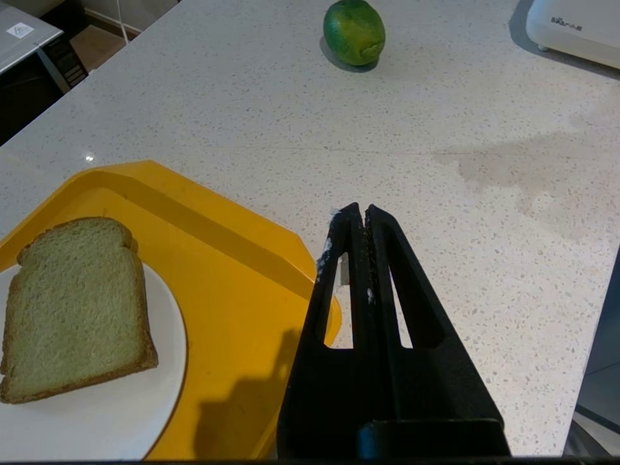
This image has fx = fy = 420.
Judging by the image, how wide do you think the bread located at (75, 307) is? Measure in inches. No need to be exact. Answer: 4 in
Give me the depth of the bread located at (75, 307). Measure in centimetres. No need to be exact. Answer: 33 cm
